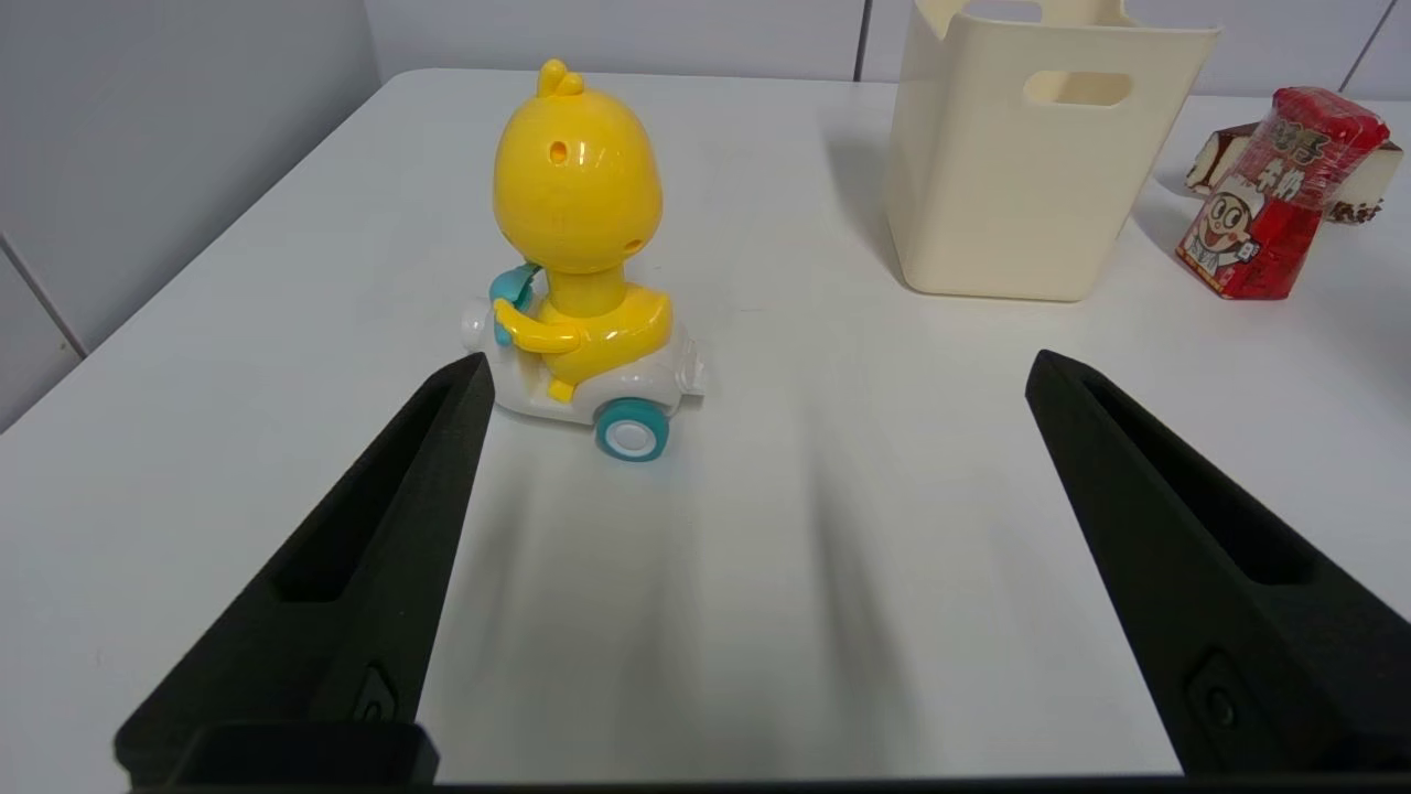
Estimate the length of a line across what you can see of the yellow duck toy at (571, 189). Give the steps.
True size ≈ 9.8 cm
Edge pixels: (560, 61), (589, 377)
Size in the image = √((589 - 560)² + (377 - 61)²) = 317 px
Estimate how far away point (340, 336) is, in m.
0.305
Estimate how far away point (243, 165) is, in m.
0.411
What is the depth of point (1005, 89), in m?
0.274
